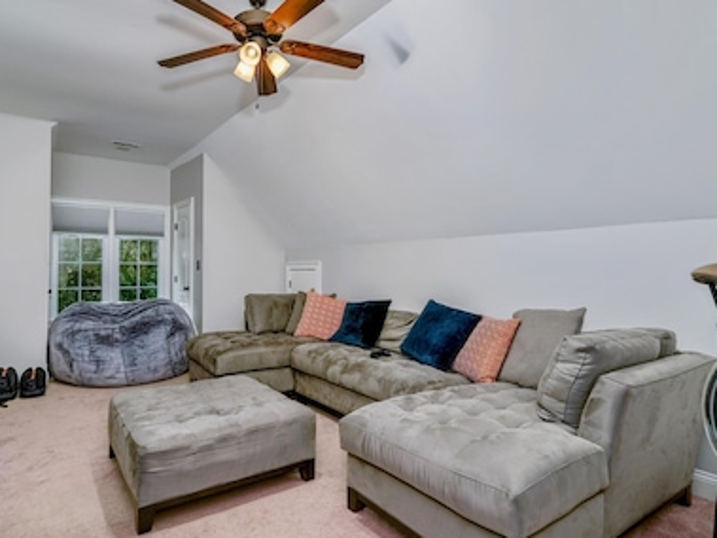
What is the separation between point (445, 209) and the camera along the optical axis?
3.42 m

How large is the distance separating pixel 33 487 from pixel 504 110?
3.18 meters

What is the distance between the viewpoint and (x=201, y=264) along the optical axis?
187 inches

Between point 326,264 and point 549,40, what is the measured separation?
3083 mm

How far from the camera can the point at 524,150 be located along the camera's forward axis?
2.70 metres

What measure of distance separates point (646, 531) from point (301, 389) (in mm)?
2286

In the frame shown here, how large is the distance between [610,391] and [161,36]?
2.88m

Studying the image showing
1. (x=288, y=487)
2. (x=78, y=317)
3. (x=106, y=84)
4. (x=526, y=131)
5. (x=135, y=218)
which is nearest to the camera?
(x=288, y=487)

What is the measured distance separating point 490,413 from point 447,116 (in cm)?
175

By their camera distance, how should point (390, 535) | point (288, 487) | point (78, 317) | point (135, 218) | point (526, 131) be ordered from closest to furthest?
point (390, 535)
point (288, 487)
point (526, 131)
point (78, 317)
point (135, 218)

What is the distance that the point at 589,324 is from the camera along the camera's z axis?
283cm

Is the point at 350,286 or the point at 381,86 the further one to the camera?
the point at 350,286

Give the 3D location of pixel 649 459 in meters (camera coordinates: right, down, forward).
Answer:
(1.13, 0.76, 1.87)

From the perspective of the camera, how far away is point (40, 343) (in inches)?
149

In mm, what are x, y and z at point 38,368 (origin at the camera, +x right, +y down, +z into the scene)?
(-2847, 885, 3526)

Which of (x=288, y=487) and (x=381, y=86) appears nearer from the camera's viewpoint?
(x=288, y=487)

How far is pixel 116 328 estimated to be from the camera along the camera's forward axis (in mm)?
3911

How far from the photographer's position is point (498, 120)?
261cm

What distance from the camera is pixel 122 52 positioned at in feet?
8.77

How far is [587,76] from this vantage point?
2.19 meters

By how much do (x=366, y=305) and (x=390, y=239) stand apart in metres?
0.70

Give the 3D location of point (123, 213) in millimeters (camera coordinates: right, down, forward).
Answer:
(-3023, -706, 5283)

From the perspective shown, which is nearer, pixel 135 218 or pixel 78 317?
pixel 78 317
